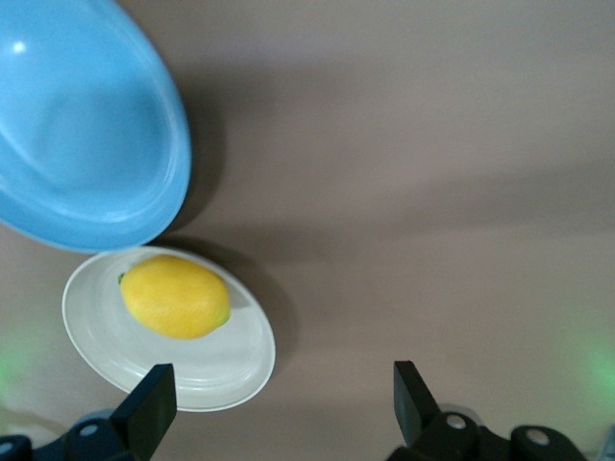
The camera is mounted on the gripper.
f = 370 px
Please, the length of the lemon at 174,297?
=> 9.1 cm
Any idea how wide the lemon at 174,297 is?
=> 6.1 cm
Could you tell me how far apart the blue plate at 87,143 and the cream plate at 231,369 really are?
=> 25.0 cm
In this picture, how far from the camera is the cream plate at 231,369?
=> 38.4 cm
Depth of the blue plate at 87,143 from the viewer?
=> 26.9 cm
